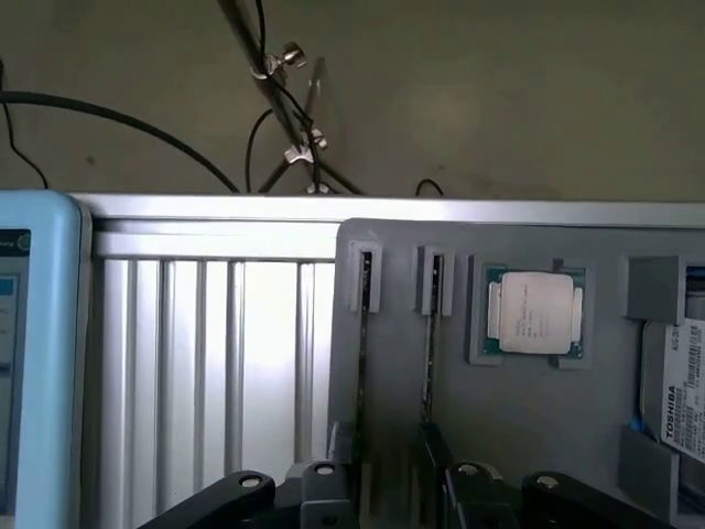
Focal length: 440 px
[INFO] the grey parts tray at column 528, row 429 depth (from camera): 23.7cm
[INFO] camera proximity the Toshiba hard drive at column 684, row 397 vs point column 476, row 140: The Toshiba hard drive at column 684, row 397
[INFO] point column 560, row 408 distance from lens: 23.7cm
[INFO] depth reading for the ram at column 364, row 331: 23.4cm
